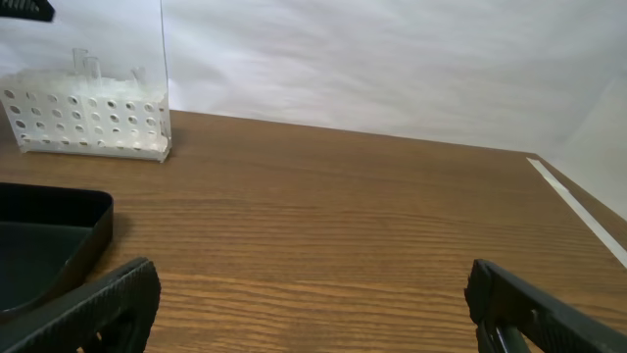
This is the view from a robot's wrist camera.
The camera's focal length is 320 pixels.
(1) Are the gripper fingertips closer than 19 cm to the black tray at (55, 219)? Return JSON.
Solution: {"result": false}
